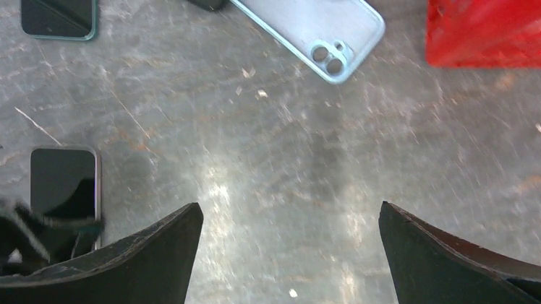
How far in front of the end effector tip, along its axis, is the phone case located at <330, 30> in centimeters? The phone case located at <330, 30> is 20.8 centimetres ahead.
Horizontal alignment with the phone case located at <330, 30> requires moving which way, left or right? Pretty sure it's right.
